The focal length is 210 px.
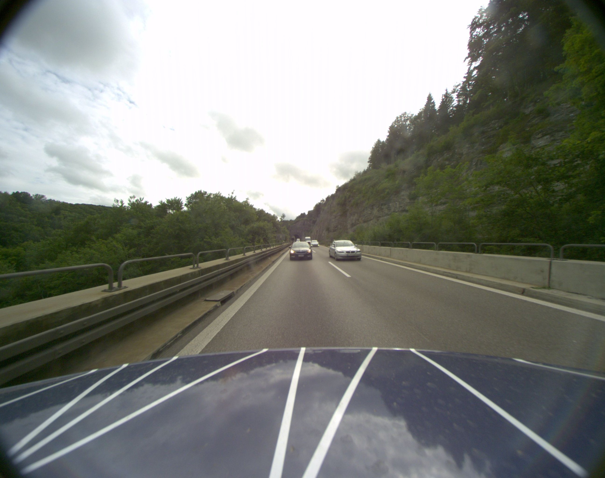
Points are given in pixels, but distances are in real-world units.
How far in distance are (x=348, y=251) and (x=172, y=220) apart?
25.9 meters

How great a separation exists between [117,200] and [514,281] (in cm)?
5027

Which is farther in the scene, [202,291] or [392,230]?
[392,230]

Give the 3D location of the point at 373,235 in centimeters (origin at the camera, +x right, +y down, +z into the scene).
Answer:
(948, -78, 2905)

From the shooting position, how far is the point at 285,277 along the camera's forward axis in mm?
9650

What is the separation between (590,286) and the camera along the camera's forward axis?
462 cm

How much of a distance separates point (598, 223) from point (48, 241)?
177ft

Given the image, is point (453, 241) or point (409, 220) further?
point (409, 220)

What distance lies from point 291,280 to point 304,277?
686 mm

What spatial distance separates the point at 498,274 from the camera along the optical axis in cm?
676

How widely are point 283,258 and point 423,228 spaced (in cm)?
2055

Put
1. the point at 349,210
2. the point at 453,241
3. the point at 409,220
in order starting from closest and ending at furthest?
the point at 453,241 → the point at 409,220 → the point at 349,210

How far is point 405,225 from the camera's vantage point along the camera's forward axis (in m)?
25.4

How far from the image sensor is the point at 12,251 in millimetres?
29886

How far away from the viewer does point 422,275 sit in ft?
30.4

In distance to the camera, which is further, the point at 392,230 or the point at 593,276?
the point at 392,230

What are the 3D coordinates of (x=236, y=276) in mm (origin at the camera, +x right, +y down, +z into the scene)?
(-2645, 1390, 8336)

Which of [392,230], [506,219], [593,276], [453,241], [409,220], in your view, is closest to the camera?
[593,276]

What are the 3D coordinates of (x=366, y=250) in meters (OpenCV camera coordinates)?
(5.98, 0.88, 20.21)

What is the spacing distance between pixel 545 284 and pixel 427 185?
20.6 m

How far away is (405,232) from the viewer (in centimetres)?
2600

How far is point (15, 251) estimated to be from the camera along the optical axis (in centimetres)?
2970

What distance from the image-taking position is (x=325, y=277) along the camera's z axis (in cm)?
924
